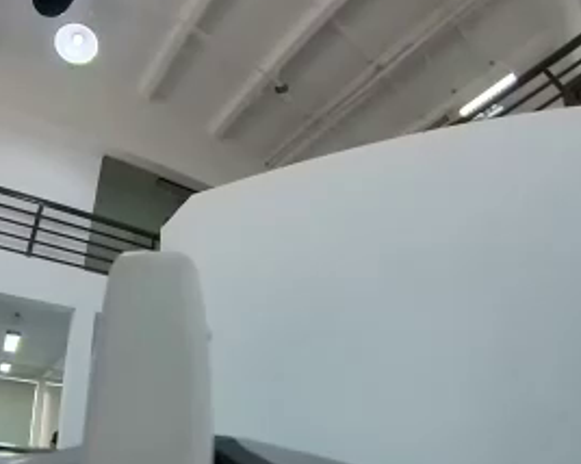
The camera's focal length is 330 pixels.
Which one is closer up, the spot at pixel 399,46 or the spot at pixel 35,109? the spot at pixel 35,109
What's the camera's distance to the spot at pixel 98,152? approx. 3.83 m
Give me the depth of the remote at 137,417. approx. 0.06 m
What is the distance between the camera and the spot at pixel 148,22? approx. 3.72 m
